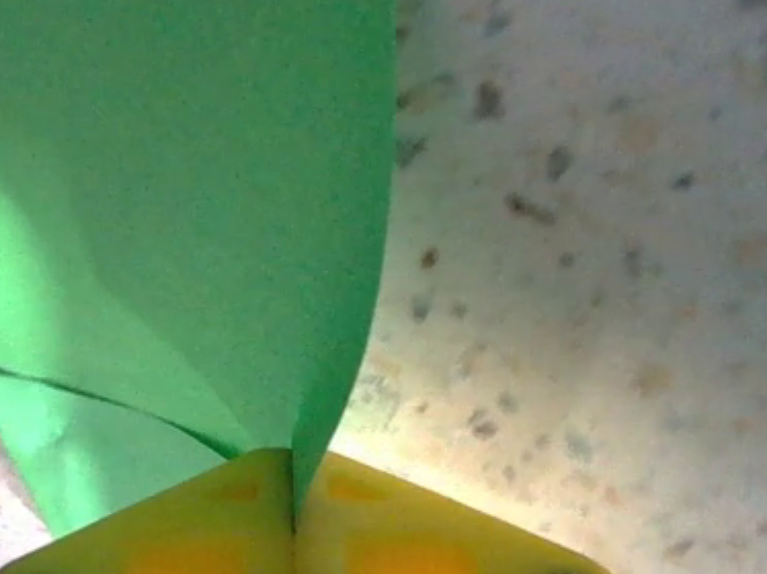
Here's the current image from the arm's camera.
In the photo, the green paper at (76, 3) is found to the left of the gripper.
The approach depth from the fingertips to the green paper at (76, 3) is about 0.012 m.
